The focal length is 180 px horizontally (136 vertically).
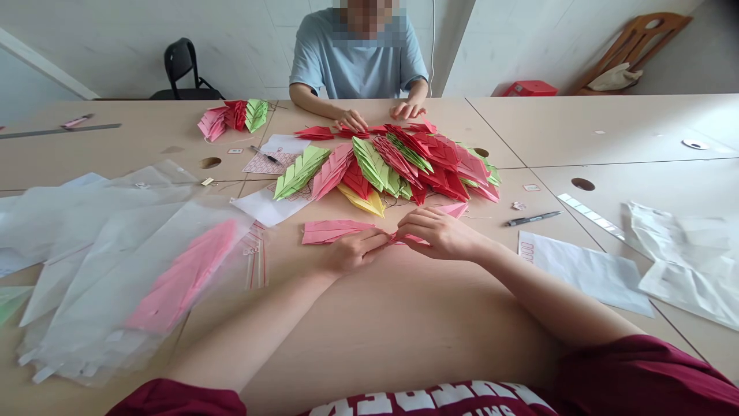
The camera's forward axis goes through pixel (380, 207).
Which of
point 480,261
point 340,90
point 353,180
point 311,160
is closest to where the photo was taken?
point 480,261

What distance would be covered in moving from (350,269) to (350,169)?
0.275 metres

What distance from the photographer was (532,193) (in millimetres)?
433

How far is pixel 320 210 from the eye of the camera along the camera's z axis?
380mm

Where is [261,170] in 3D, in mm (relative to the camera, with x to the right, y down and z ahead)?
(-292, -121, 447)

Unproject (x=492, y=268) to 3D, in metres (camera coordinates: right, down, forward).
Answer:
(0.153, 0.111, 0.248)

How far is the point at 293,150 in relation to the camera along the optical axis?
1.617 ft

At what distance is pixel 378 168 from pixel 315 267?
26.6 centimetres

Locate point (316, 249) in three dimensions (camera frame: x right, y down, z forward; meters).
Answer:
(-0.115, 0.099, 0.326)

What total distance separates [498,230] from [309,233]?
36.9 cm

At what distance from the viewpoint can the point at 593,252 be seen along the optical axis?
35.2 cm

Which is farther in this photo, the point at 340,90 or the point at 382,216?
the point at 340,90

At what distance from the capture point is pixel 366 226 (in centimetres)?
34.0

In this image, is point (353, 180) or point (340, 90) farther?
point (340, 90)

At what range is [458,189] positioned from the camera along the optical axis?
0.380m

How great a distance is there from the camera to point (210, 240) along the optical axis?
31.6 cm

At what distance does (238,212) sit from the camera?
0.357 metres

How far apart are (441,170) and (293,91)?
61.5 cm

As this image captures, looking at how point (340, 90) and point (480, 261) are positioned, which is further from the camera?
point (340, 90)

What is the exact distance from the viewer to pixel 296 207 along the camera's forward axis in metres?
0.380

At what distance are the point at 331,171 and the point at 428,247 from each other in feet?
0.935

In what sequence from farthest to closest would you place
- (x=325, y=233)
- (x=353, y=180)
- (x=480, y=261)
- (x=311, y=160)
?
(x=311, y=160)
(x=353, y=180)
(x=325, y=233)
(x=480, y=261)

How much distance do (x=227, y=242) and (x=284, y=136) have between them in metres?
0.408
